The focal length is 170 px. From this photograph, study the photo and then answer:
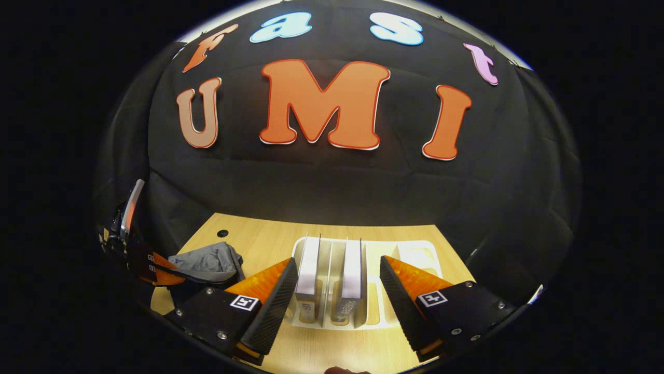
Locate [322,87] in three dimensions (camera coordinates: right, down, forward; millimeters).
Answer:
(-28, -317, 366)

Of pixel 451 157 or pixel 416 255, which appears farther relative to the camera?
pixel 451 157

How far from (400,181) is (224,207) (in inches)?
30.10

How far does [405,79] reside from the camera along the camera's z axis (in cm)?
33.1

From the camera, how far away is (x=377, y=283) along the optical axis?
398mm

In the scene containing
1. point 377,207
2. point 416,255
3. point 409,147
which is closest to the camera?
point 416,255

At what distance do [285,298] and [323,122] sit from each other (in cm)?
45.5

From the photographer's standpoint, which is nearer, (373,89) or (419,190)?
(373,89)

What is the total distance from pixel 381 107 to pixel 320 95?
0.556ft

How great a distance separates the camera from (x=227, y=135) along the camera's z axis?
0.45 m

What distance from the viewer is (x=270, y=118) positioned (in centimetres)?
42.2

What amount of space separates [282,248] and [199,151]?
0.55 metres

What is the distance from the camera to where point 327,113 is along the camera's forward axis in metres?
0.41

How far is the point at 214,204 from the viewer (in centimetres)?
65.9

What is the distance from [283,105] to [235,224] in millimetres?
592

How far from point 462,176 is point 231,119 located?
867 millimetres

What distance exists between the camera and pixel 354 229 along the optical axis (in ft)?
2.17

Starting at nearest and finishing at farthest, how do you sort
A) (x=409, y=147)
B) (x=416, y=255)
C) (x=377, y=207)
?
1. (x=416, y=255)
2. (x=409, y=147)
3. (x=377, y=207)

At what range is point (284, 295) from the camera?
3.65 inches

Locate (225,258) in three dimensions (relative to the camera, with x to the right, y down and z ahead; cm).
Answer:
(-34.0, 23.9, 40.0)

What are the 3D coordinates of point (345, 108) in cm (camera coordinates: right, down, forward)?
(3.2, -25.5, 40.1)

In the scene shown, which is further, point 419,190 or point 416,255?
point 419,190

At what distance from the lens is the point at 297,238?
0.60 m
